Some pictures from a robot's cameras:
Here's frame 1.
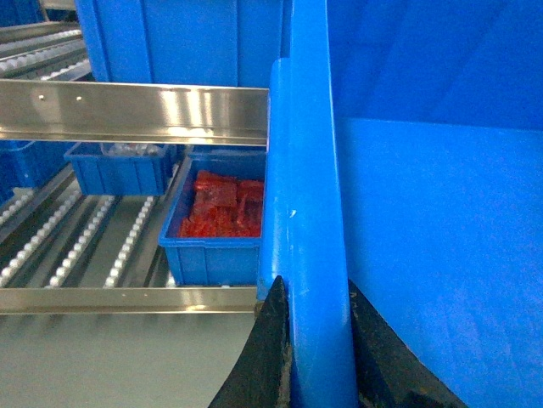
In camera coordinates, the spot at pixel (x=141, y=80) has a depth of 0.54 m.
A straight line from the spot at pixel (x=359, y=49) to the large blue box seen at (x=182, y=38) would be 0.34 m long.
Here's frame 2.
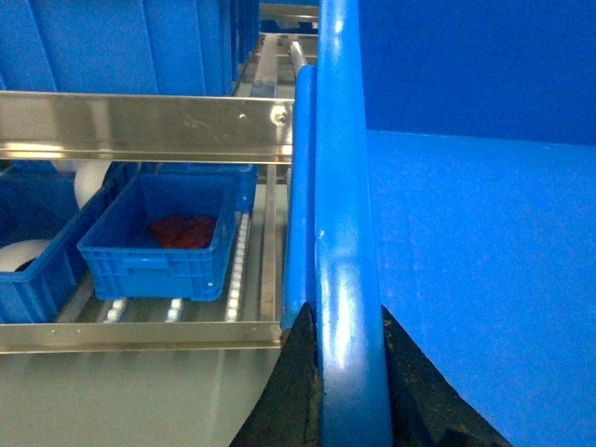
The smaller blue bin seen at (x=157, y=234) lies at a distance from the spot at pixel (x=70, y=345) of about 0.40 m.
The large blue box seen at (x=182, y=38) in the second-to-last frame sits 0.50 m from the camera.
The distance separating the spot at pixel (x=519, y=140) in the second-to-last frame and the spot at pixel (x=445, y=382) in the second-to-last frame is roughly 0.23 m.
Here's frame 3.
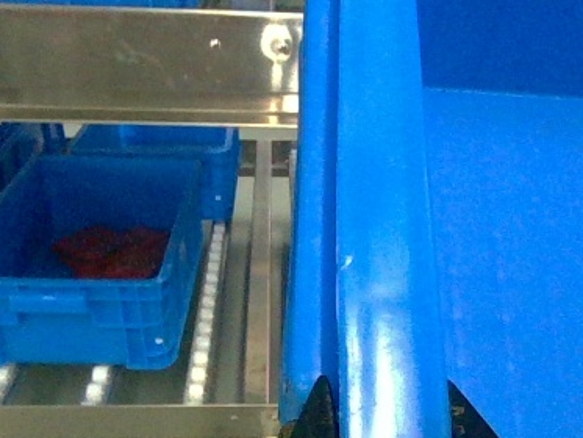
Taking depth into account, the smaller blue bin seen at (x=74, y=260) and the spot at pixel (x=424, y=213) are 1.15 m apart.
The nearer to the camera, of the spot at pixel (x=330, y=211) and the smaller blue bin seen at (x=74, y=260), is the spot at pixel (x=330, y=211).
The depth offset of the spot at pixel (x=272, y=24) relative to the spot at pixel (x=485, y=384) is 0.31 m.
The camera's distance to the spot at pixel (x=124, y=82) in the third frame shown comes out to 0.56 m.
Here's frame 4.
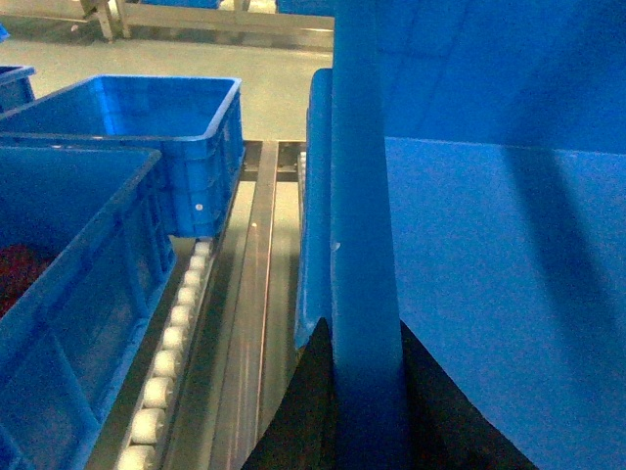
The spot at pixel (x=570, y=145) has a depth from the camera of 0.32 m.
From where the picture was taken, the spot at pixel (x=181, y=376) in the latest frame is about 0.41 m away.
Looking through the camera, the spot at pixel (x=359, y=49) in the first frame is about 0.25 m away.
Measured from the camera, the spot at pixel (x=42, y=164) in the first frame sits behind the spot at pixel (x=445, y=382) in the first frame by 0.96 m.
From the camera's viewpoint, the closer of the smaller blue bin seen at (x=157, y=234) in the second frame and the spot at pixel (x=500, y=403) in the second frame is the spot at pixel (x=500, y=403) in the second frame.
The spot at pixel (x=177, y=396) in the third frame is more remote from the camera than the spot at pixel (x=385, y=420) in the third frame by 0.93 m.
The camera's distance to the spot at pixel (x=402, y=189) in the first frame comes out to 0.29 m.
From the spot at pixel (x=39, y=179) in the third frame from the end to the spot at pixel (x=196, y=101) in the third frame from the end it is 1.02 m.
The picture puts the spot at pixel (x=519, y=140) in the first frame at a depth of 0.32 m.
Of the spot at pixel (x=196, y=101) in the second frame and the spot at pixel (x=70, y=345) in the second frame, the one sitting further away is the spot at pixel (x=70, y=345) in the second frame.
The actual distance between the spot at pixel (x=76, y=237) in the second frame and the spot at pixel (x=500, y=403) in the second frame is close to 1.03 m.
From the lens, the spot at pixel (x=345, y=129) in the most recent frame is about 0.11 m away.
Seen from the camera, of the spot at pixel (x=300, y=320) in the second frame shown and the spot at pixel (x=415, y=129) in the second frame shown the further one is the spot at pixel (x=415, y=129) in the second frame shown.
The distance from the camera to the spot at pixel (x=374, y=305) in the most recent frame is 0.09 m.
